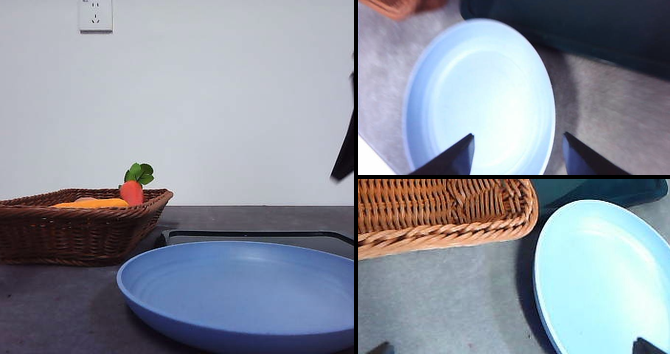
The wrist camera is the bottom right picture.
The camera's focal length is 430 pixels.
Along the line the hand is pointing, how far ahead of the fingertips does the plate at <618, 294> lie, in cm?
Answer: 26.8 centimeters
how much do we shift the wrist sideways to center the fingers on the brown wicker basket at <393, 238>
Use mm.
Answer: Left: 71 millimeters
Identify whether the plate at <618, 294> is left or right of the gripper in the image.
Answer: Right
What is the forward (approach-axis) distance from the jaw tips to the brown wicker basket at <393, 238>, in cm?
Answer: 13.3 centimeters
